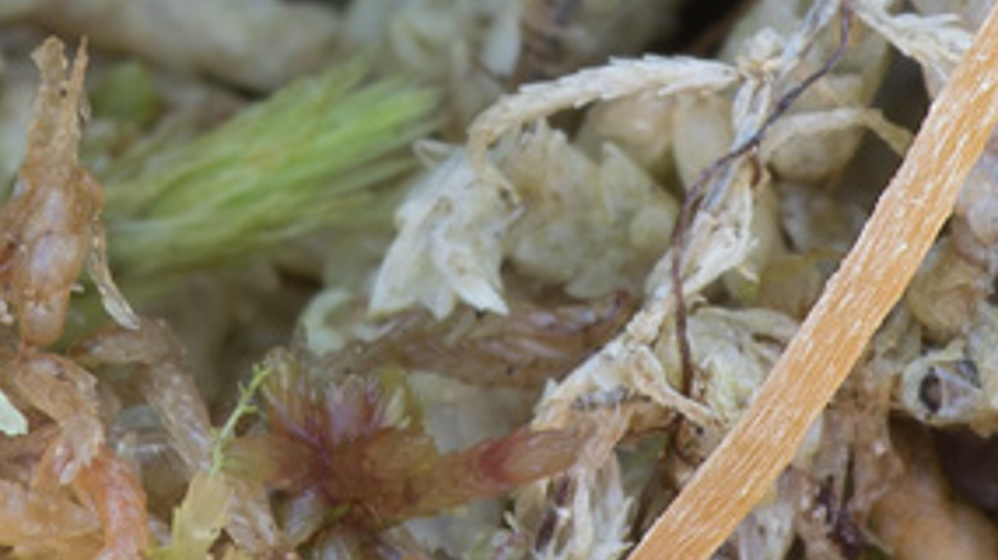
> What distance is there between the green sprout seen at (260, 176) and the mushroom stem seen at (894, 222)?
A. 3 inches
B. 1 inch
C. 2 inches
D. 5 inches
B.
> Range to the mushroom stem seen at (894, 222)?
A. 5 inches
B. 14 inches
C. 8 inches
A.
